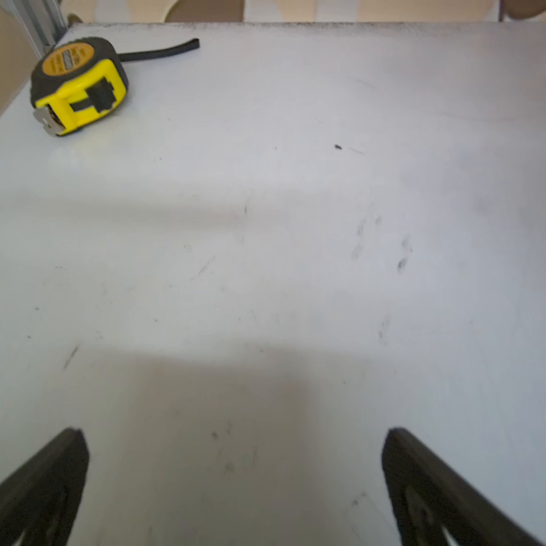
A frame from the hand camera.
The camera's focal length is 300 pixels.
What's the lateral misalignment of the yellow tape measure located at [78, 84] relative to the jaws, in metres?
Around 0.114 metres left.
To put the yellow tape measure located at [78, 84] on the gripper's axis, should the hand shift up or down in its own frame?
Move the gripper up.
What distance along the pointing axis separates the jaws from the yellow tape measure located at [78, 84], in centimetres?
Looks like 19.1 centimetres.
